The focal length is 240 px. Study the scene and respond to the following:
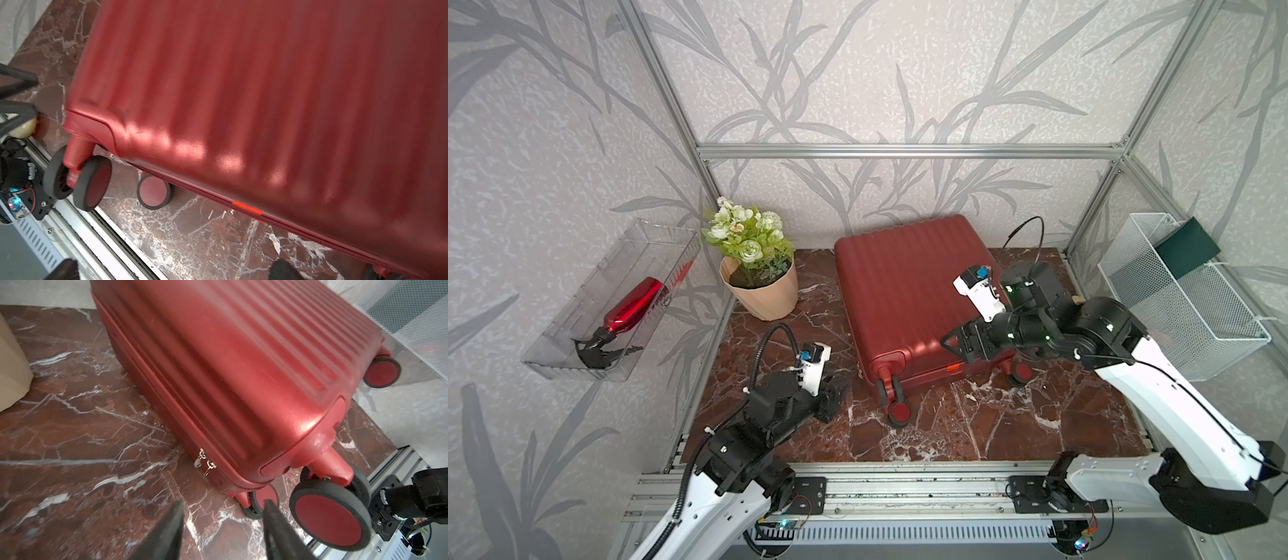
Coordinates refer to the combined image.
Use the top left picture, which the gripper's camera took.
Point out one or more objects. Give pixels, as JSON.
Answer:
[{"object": "zipper track", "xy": [301, 233]}]

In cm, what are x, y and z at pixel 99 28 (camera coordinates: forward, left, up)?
(20.2, 11.7, 9.8)

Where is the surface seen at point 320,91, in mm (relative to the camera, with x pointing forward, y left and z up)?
(178, -62, 31)

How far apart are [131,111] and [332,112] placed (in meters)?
0.14

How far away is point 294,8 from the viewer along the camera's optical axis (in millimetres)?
189

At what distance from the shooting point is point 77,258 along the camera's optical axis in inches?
15.73

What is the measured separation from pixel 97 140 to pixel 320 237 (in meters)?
0.19

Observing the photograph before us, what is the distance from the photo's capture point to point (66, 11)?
0.51m

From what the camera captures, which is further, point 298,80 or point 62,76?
point 62,76

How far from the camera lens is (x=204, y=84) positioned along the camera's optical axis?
0.18 metres

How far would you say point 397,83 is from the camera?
176 mm

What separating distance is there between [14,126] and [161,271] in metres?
0.30

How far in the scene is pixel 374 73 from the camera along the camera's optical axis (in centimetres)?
17.8

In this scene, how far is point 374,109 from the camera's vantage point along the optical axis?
17.4 cm

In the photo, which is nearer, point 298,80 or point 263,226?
point 298,80

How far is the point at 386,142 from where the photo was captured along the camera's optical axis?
0.17 meters

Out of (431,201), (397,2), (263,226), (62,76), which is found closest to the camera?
(431,201)

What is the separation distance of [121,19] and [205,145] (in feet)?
0.44
